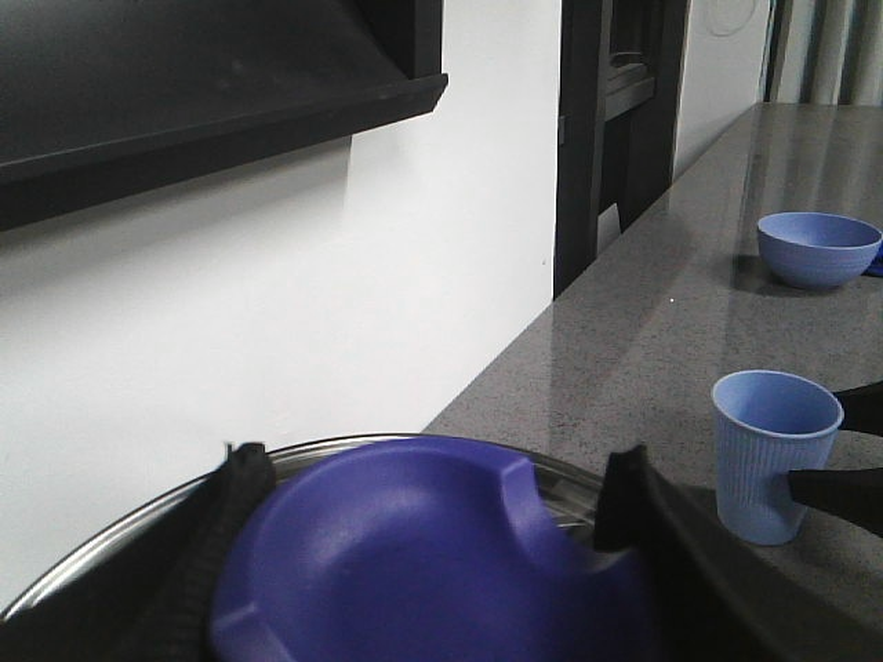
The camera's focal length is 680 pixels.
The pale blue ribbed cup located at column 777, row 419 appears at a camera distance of 504 millimeters.
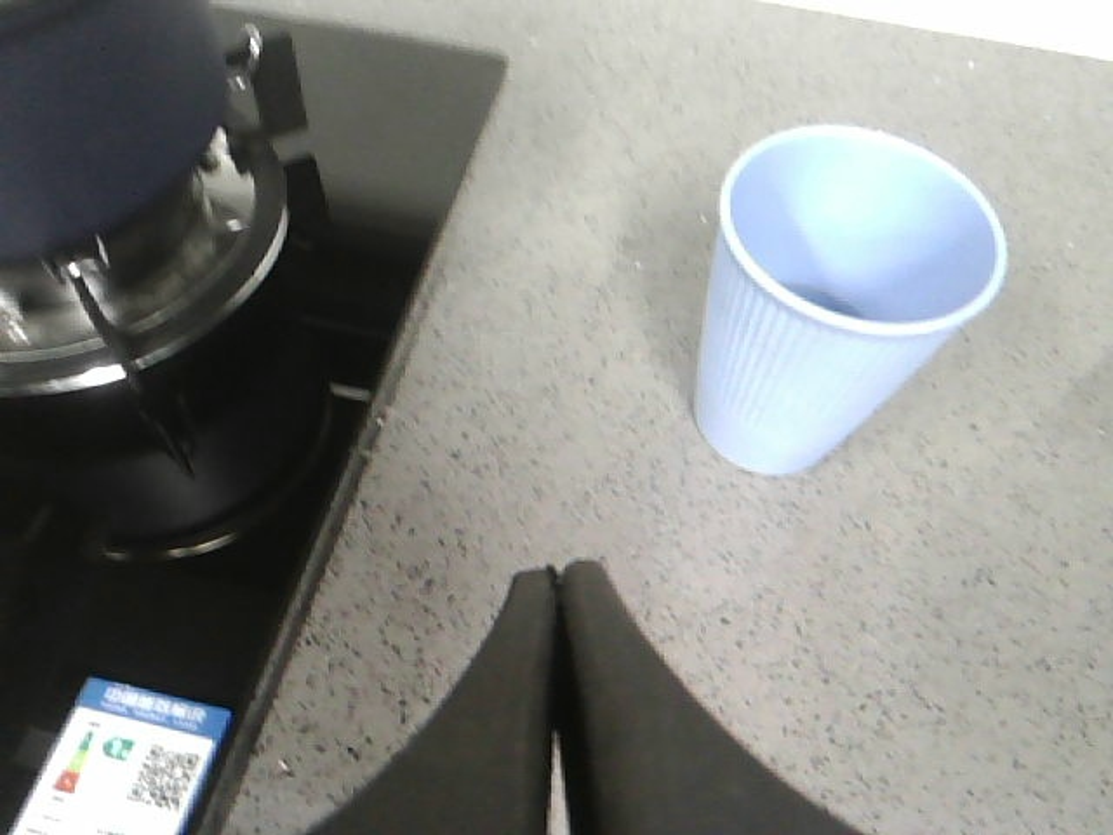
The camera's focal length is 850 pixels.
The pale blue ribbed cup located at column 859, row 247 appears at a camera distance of 295 millimeters.
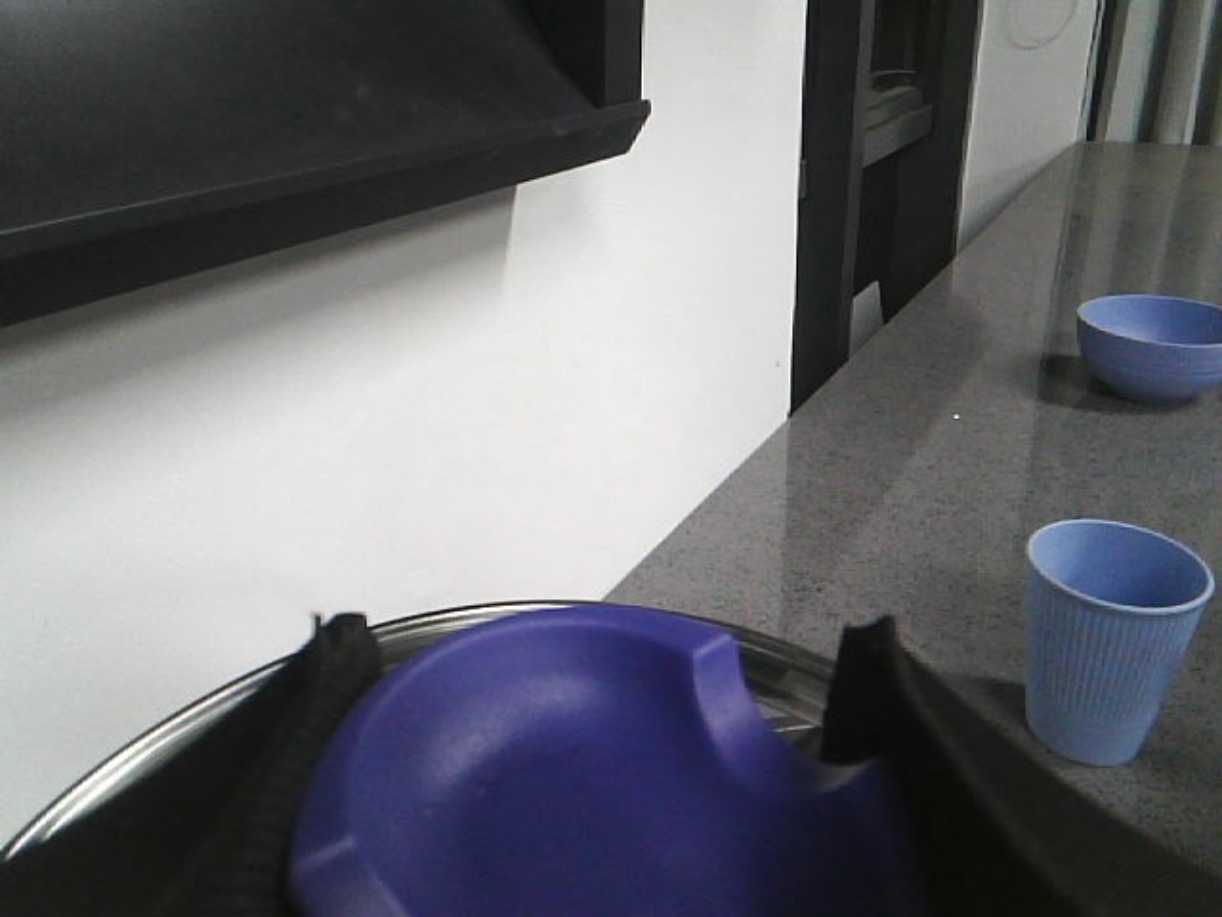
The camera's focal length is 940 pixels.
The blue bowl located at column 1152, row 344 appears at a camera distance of 809 millimeters.
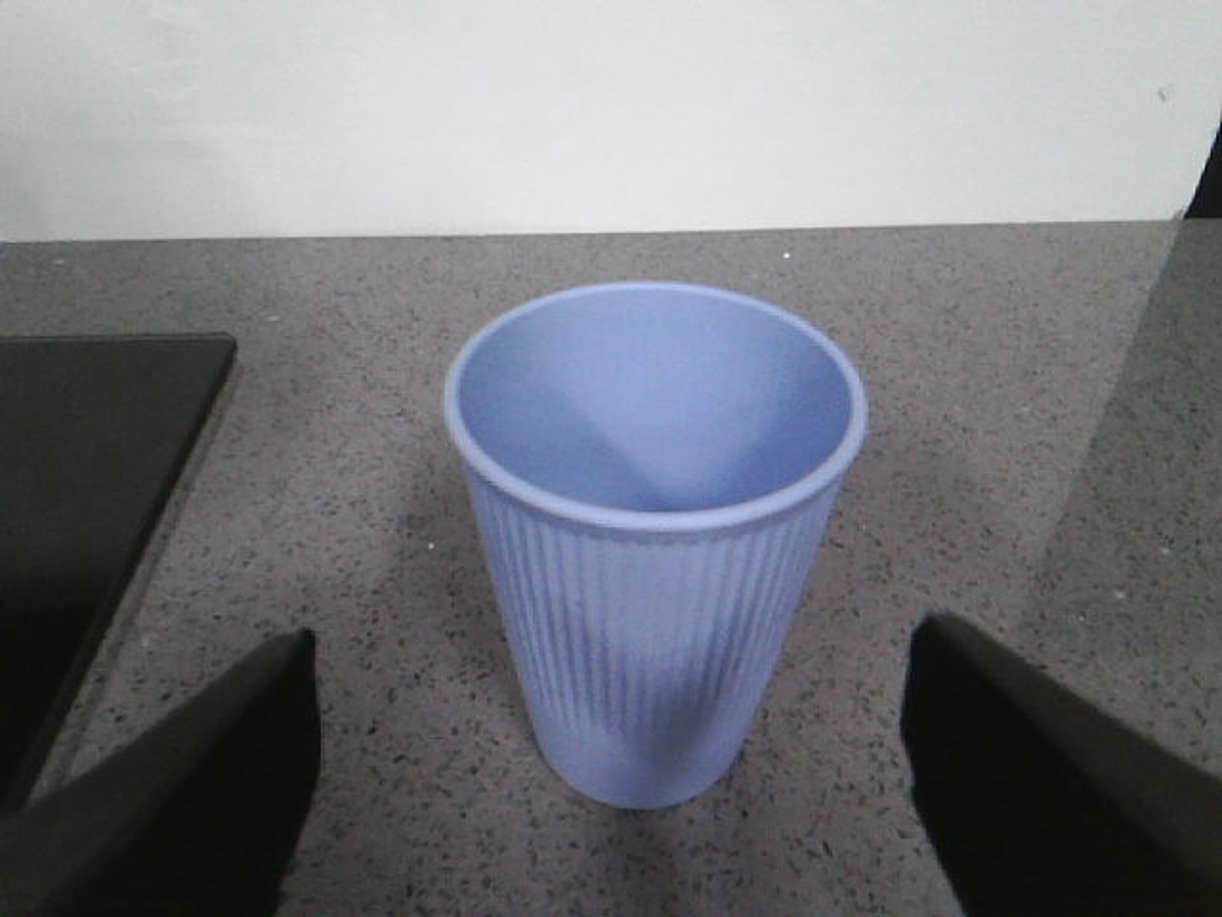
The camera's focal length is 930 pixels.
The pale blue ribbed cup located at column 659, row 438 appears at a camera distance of 234 millimeters.
